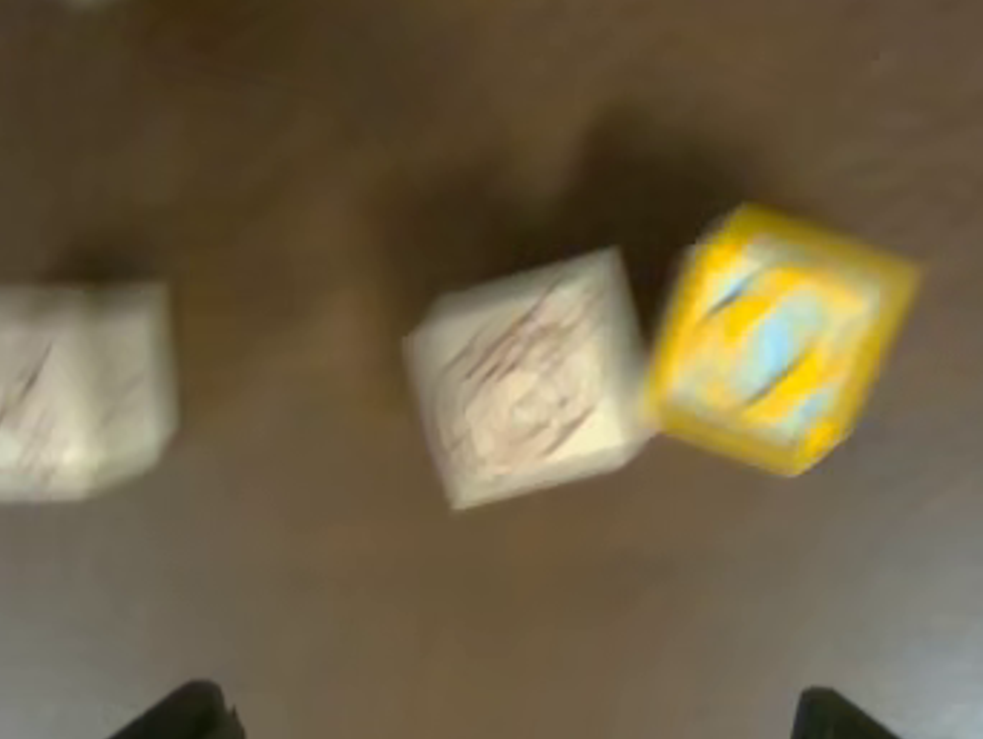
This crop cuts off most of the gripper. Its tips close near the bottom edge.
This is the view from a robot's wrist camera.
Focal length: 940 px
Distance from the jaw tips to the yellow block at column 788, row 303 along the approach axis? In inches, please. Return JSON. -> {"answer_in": 2.5}
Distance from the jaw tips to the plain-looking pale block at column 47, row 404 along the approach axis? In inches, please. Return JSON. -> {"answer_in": 2.8}
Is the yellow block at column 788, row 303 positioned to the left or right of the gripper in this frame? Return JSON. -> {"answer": "right"}
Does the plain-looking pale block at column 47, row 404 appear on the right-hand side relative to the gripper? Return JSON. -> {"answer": false}
